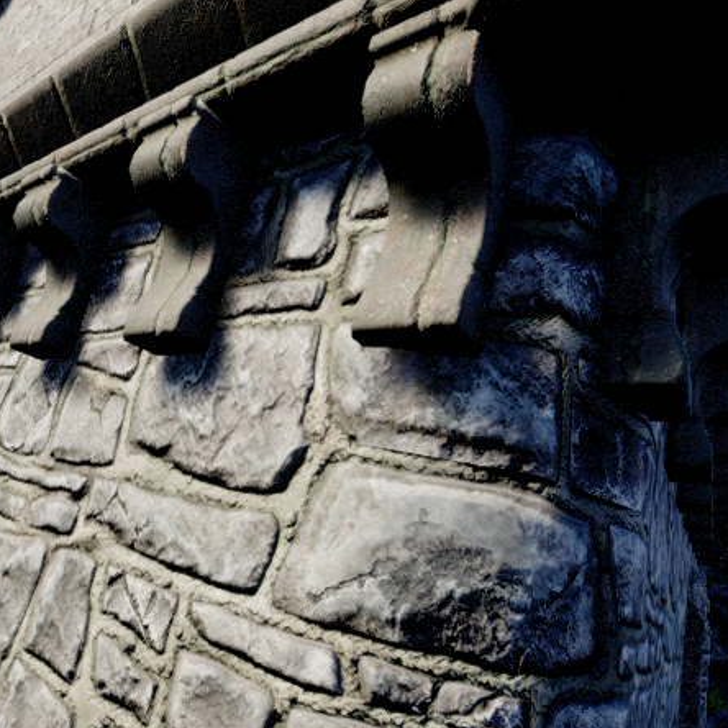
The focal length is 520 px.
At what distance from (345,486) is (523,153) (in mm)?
1100

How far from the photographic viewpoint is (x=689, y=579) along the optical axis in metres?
5.08

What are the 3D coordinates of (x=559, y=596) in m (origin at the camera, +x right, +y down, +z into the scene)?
(0.49, 0.59, 1.31)

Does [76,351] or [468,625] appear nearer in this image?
[468,625]

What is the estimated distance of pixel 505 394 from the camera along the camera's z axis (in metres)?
1.41

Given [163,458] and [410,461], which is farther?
[163,458]

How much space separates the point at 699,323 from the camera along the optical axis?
2380mm

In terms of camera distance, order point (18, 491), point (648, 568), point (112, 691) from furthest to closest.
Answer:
point (18, 491), point (648, 568), point (112, 691)

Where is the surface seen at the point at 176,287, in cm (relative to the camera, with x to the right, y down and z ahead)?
(-71, -28, 196)

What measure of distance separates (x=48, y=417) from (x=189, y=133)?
4.79 ft

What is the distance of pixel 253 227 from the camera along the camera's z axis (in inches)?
79.9

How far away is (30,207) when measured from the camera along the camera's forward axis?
97.2 inches

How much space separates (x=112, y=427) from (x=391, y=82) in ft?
5.24

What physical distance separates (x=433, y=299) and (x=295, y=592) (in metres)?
0.85

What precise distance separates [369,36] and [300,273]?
692mm

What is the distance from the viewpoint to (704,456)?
2174mm

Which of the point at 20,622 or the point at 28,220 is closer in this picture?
the point at 20,622

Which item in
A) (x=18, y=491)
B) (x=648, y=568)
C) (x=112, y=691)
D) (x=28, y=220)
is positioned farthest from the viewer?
(x=28, y=220)

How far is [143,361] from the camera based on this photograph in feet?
6.93

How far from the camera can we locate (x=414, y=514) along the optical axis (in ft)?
4.38

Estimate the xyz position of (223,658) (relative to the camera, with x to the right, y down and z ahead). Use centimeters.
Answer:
(-40, 84, 139)

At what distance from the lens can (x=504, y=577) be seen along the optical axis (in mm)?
1253

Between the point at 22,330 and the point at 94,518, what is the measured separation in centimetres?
112
